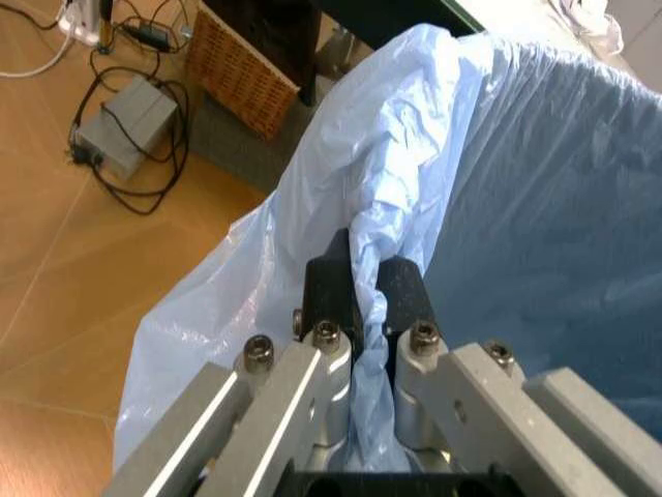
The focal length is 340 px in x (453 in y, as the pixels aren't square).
Q1. Depth reading at the spot at pixel [269, 151] (millimetres)? Roughly is fine. Tell me briefly.
A1. Looks like 990 millimeters.

Q2. Depth reading at the spot at pixel [78, 98] (millimetres)? Roughly is fine. Tell me briefly.
A2. Looks like 863 millimeters.

Q3. Depth reading at the spot at pixel [41, 278] (millimetres)? Roughly is fine. Tell me briefly.
A3. Looks like 665 millimeters.

Q4. Depth reading at the spot at pixel [94, 41] (millimetres)? Roughly is fine. Tell me briefly.
A4. Looks like 946 millimeters.

